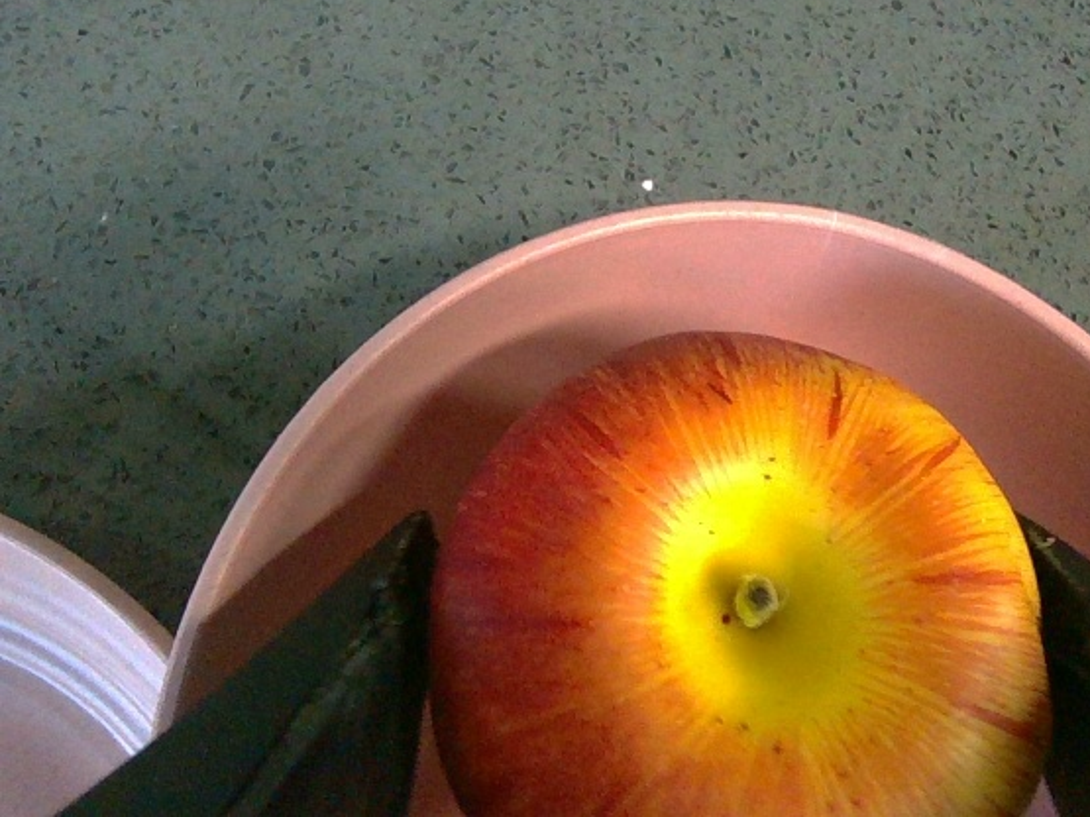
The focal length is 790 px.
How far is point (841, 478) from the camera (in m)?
0.080
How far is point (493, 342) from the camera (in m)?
0.108
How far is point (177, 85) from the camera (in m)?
0.175
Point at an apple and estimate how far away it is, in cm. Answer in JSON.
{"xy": [735, 586], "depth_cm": 7.7}
